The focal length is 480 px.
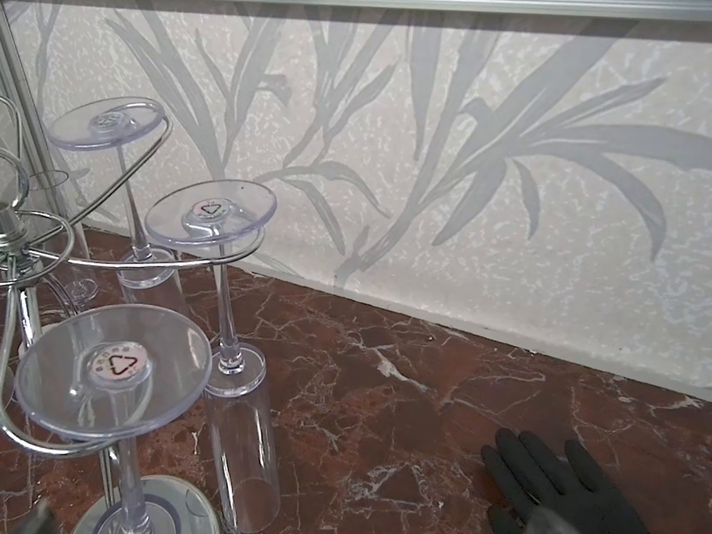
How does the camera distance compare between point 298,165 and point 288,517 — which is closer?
point 288,517

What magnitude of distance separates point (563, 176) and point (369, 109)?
234mm

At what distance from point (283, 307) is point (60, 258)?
471 mm

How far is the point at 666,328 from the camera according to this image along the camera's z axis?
636 mm

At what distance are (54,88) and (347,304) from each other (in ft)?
1.98

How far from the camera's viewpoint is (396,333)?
2.180 ft

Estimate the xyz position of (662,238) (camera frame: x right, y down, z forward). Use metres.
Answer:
(0.328, -0.030, 0.584)

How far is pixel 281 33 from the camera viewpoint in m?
0.59

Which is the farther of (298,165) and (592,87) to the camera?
(298,165)

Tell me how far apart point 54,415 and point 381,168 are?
21.12 inches

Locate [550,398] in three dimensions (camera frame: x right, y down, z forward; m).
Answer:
(0.217, 0.141, 0.598)

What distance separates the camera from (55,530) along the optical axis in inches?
3.37

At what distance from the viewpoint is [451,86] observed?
56.6cm

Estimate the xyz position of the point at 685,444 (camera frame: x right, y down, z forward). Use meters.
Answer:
(0.337, 0.173, 0.565)

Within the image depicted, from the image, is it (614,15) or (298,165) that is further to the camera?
(298,165)

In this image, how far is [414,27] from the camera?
1.786 ft

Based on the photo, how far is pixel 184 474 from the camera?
48.3cm

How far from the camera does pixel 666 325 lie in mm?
635

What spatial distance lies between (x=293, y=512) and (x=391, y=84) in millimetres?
454

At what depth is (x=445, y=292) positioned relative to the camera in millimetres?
710

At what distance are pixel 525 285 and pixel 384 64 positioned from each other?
0.32m

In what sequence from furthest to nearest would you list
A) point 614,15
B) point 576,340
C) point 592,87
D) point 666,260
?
point 576,340 > point 666,260 > point 592,87 > point 614,15

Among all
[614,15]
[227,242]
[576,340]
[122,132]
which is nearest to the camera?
[227,242]
